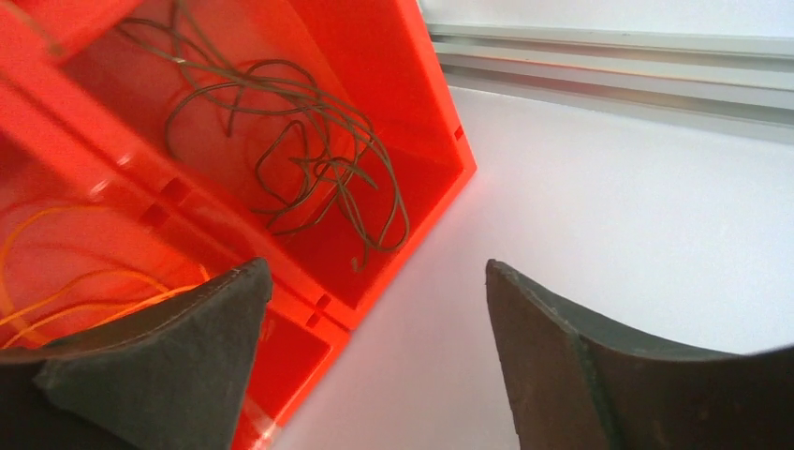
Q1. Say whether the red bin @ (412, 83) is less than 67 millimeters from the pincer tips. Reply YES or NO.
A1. NO.

